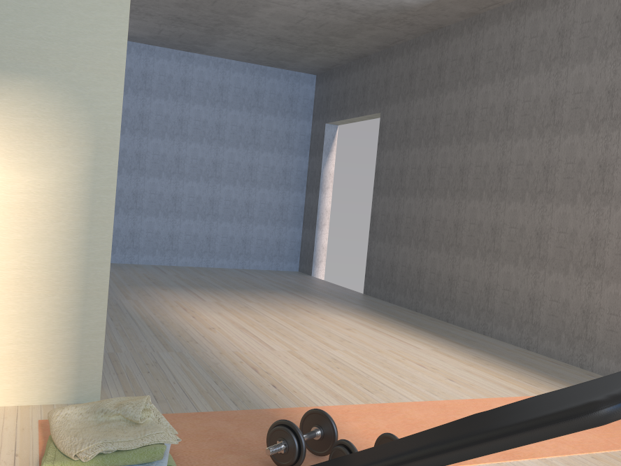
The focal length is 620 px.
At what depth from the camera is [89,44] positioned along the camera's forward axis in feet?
8.43

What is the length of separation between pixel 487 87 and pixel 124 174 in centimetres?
454

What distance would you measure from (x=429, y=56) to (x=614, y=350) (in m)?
3.39

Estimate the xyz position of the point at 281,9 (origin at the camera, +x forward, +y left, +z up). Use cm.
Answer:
(587, 28, 211)

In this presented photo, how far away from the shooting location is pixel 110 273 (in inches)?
268

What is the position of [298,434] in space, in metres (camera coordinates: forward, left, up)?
(2.14, 0.04, -0.70)

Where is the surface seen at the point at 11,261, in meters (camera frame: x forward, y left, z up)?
(2.51, 1.22, -0.12)

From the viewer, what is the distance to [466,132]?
5.60 meters

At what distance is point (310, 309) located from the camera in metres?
5.66

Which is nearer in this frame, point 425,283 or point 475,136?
point 475,136

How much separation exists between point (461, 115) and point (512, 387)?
9.34 ft

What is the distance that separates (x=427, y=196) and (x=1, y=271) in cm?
434

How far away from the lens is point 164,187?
7940 millimetres

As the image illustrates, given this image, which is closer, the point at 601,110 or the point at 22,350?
the point at 22,350

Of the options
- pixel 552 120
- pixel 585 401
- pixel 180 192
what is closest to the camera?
pixel 585 401

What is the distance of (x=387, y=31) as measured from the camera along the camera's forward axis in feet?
20.7

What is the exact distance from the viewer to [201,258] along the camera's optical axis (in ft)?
26.9

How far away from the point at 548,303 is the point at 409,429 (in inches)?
90.8

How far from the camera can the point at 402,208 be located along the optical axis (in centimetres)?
646

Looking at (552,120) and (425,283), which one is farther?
(425,283)

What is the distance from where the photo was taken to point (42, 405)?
102 inches

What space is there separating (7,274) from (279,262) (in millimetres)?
6226

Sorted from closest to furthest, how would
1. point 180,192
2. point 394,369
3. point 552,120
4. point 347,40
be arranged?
point 394,369
point 552,120
point 347,40
point 180,192
